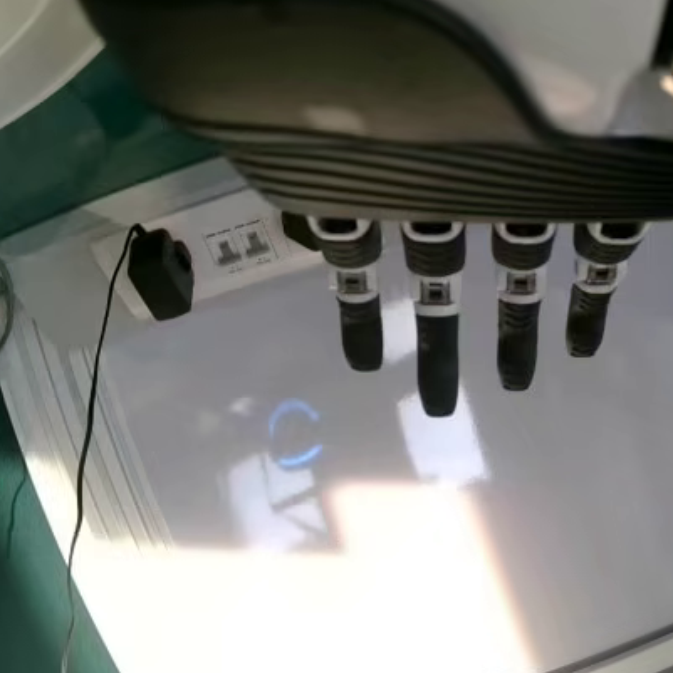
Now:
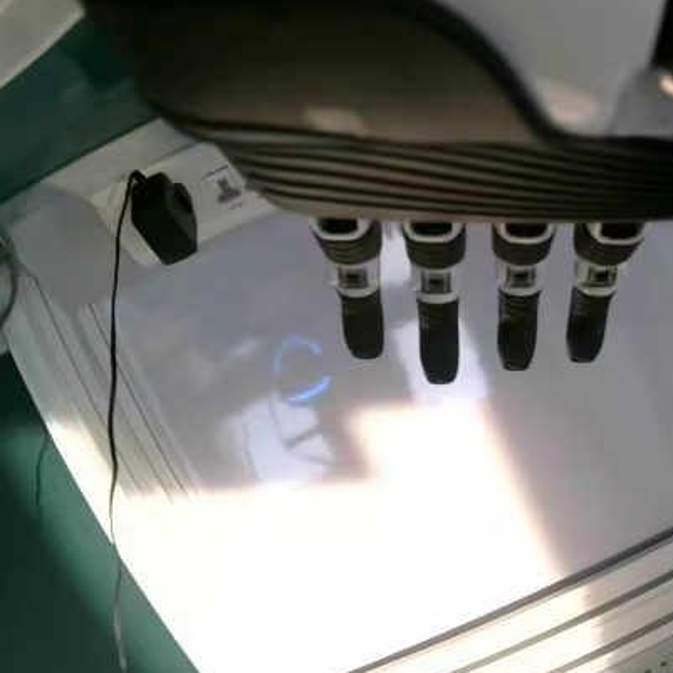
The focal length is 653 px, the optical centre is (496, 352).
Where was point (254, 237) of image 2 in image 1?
[252, 301]
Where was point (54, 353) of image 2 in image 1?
[42, 391]
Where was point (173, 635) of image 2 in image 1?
out of view
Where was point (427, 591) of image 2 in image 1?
out of view
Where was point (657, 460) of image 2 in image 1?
[643, 563]
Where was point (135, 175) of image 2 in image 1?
[136, 228]
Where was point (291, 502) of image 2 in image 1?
[264, 572]
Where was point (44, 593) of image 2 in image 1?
[6, 629]
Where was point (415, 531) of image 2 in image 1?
[388, 614]
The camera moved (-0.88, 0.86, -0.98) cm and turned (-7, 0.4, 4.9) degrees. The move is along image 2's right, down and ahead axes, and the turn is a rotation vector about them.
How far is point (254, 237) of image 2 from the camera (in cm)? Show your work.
Match in image 1: (252, 301)
Lens distortion: too large to triangulate
Depth ≈ 50.7 cm
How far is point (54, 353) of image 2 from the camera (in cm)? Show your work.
Match in image 1: (42, 391)
Lens distortion: too large to triangulate
Depth ≈ 49.7 cm
